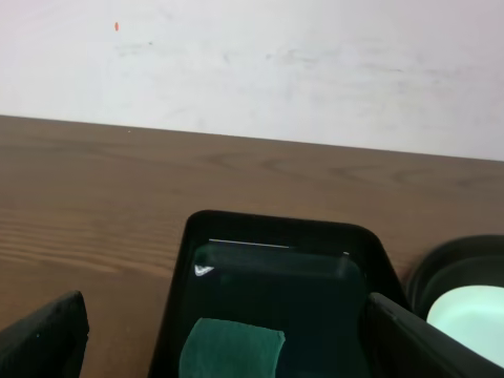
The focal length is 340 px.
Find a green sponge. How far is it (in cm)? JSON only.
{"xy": [232, 350], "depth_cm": 23.0}
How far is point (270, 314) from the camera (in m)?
0.289
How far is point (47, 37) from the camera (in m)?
0.546
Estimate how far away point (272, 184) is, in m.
0.486
